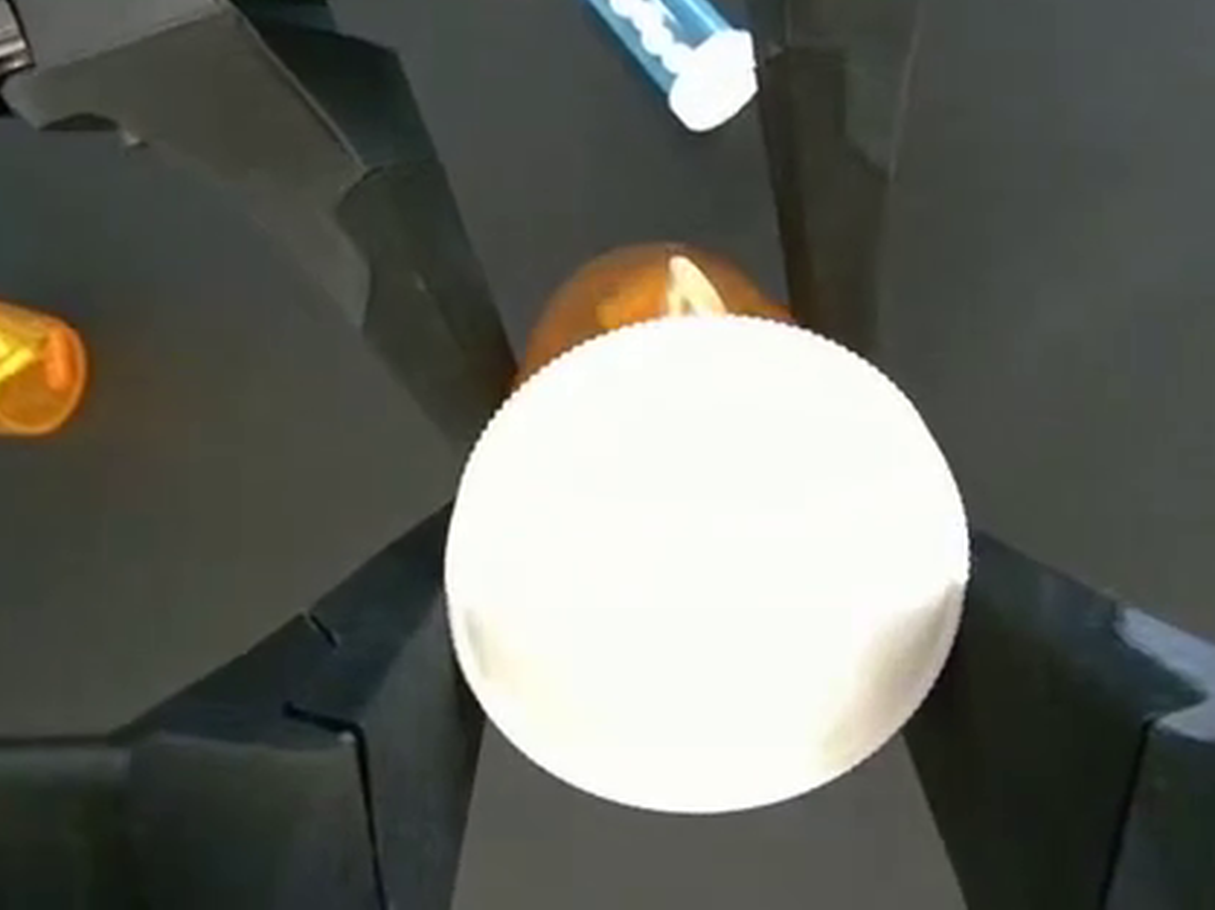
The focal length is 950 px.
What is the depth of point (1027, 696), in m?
0.072
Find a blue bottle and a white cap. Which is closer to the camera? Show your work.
Blue bottle: at (693, 50), depth ~ 23.3 cm
White cap: at (707, 556), depth ~ 7.5 cm
Comparison: 7.5 < 23.3
Closer: white cap
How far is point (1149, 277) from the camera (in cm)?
21.6
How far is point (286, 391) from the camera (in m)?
0.273
